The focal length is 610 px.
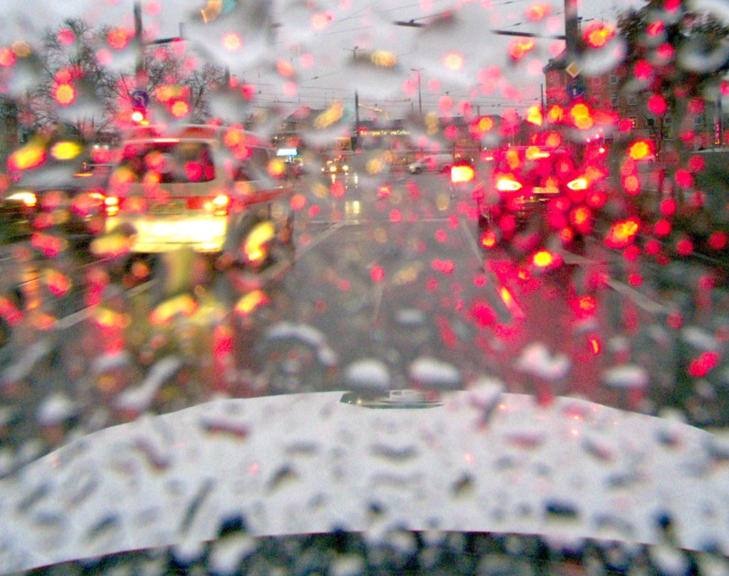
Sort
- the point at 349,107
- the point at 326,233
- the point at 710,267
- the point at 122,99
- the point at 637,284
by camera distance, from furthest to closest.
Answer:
the point at 349,107
the point at 122,99
the point at 326,233
the point at 710,267
the point at 637,284

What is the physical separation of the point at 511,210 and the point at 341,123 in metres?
56.3

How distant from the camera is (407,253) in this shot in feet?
33.8

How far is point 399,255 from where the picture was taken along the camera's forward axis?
9878 millimetres

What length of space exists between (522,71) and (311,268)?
44.0 ft

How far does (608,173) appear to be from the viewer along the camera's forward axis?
62.1 feet

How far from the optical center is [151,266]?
8.72 m

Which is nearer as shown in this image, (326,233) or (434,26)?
(326,233)

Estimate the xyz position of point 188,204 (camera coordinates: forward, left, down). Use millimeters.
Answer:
(8668, 2483, -1170)

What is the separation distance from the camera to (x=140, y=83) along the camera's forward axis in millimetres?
18467

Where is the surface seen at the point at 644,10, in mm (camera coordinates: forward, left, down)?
(9751, -4816, -4658)

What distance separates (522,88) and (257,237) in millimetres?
12390

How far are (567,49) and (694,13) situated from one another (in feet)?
28.2

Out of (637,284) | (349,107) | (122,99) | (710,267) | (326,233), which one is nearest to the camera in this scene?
(637,284)

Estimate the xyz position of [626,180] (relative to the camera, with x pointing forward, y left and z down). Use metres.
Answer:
(16.27, -7.10, -2.84)

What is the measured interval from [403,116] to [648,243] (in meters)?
57.4

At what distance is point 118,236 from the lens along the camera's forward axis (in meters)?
8.82

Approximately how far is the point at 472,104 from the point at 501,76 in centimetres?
129

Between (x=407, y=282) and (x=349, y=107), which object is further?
(x=349, y=107)

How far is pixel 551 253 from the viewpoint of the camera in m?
11.7

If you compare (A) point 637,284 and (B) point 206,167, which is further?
(B) point 206,167

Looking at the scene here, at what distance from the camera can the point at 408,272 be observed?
329 inches

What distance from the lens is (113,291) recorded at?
8952 mm
